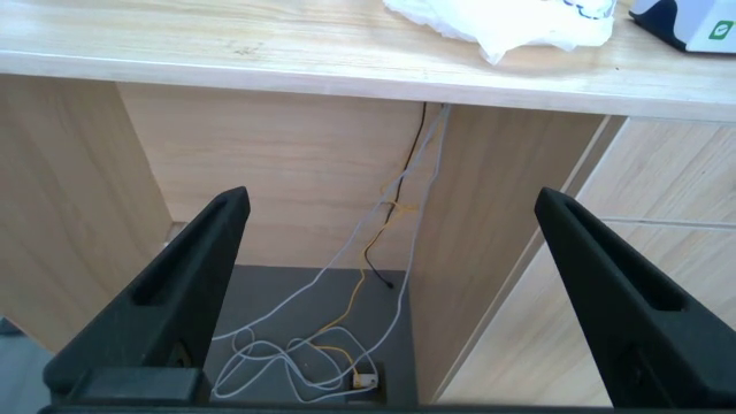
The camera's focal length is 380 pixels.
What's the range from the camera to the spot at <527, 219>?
The spot at <527, 219> lies at roughly 47.6 cm from the camera.

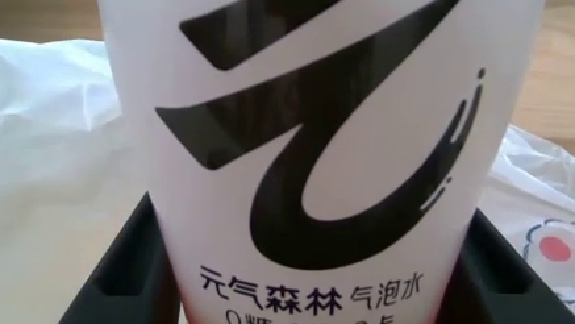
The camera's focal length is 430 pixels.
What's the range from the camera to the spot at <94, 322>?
The spot at <94, 322> lies at roughly 7.0 cm from the camera.

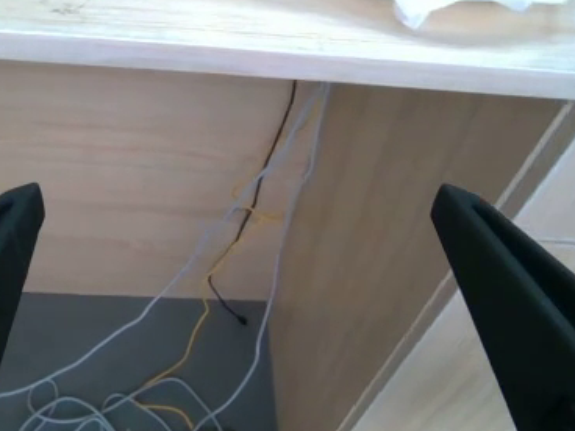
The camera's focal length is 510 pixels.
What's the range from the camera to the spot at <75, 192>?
The spot at <75, 192> lies at roughly 99.1 cm from the camera.

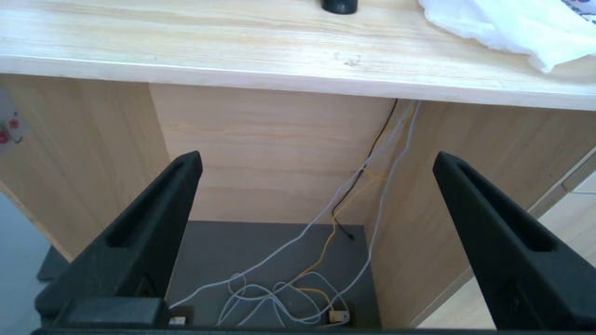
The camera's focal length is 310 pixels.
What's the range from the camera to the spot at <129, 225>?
The spot at <129, 225> lies at roughly 9.1 cm from the camera.

